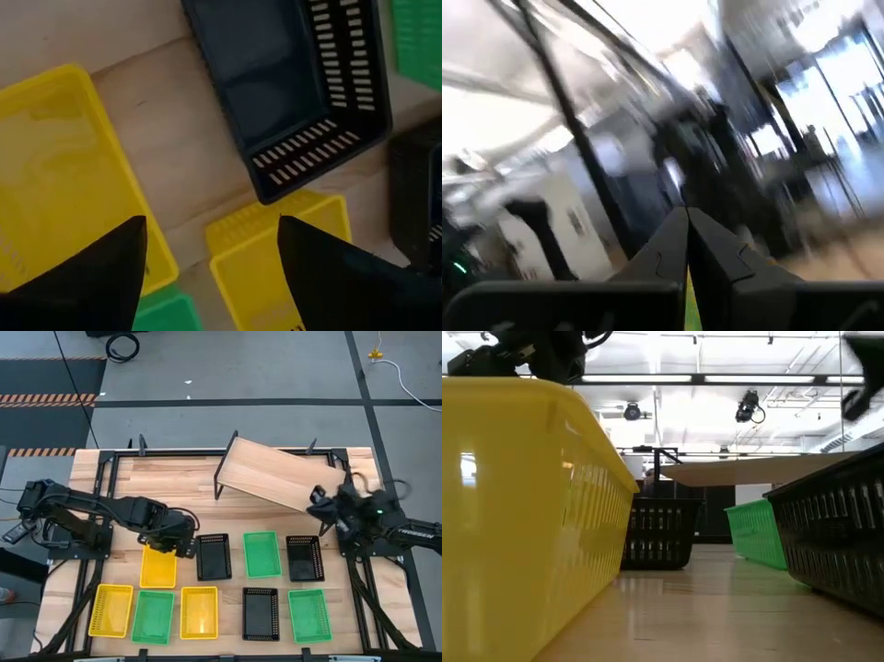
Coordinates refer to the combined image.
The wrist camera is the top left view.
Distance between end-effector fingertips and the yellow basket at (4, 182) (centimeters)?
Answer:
About 18.1 cm.
